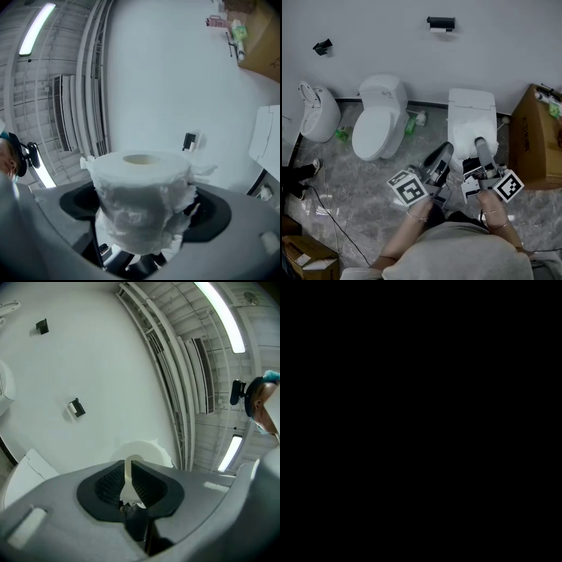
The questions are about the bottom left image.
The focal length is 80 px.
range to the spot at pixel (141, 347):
1.281m
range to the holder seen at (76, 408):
0.726m
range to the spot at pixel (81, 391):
0.770m
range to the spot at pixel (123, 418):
1.192m
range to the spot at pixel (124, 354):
1.067m
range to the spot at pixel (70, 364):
0.630m
